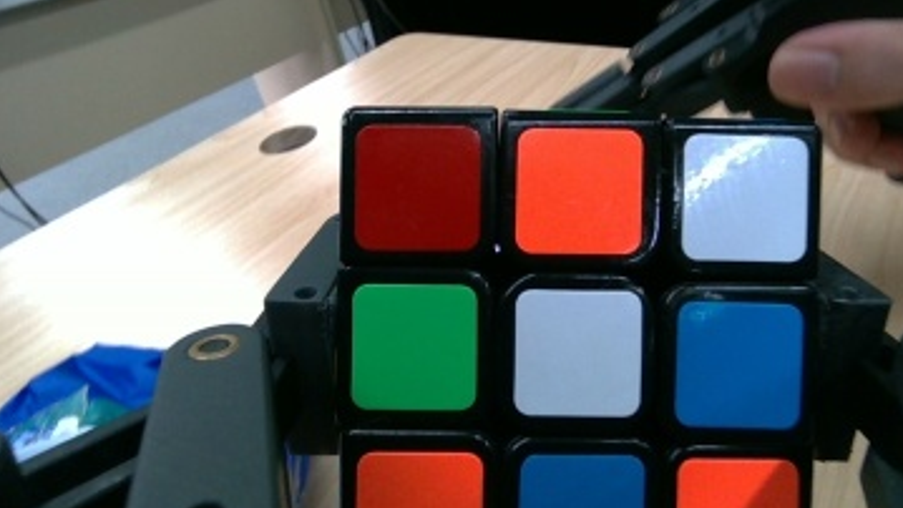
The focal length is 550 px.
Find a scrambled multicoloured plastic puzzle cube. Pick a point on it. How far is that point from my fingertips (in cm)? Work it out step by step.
Where the fingertips would meet: at (539, 264), depth ≈ 11.2 cm
Scrambled multicoloured plastic puzzle cube: at (577, 315), depth ≈ 7.1 cm
Forward = object depth - fingertip depth = 7.1 - 11.2 = -4.1 cm
Right of the fingertips ≈ 0.1 cm
Down from the fingertips ≈ 0.4 cm
Total distance = √(forward² + right² + down²) = √((-4.1)² + 0.1² + 0.4²) = 4.1 cm
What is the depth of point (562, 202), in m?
0.072
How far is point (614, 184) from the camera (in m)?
0.071
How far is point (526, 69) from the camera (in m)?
0.504
